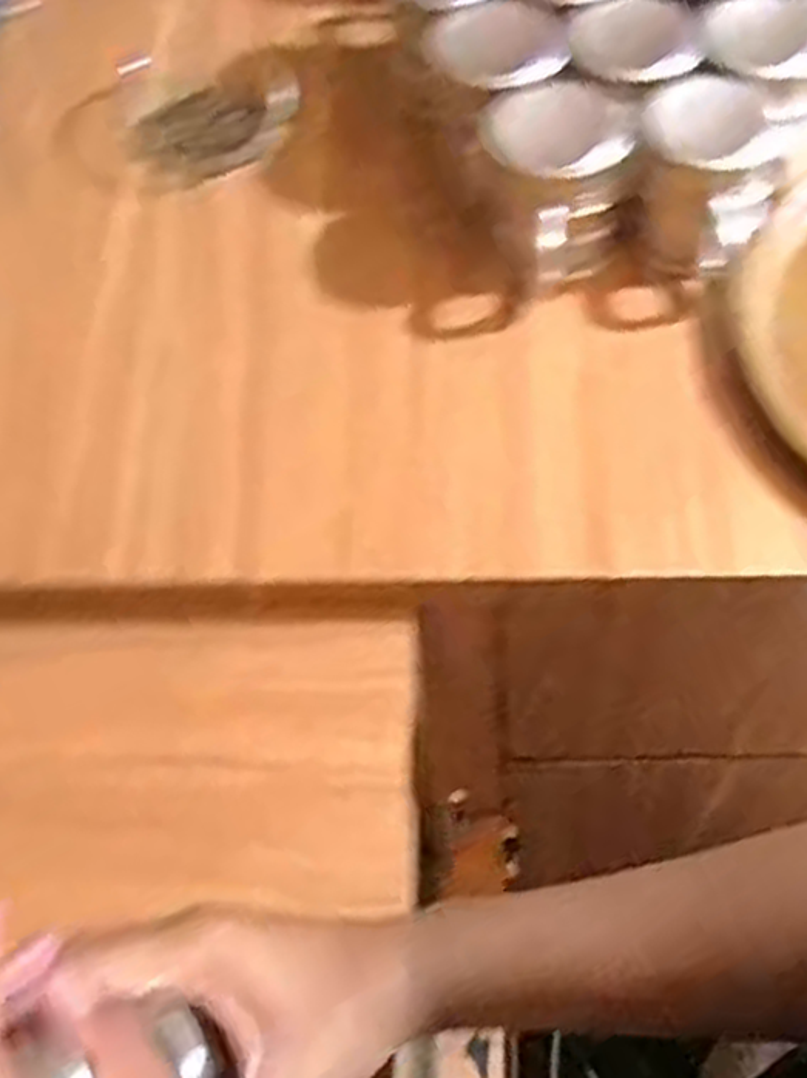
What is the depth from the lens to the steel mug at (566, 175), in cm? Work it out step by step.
Edges: (557, 79), (557, 284)
True size across the view ≈ 11.5 cm
Apparent size = 284 − 79 = 205 px
Focal length ≈ 1130 px
Depth = focal length × true size ÷ apparent size = 1130 × 11.5 ÷ 205 = 63.4 cm
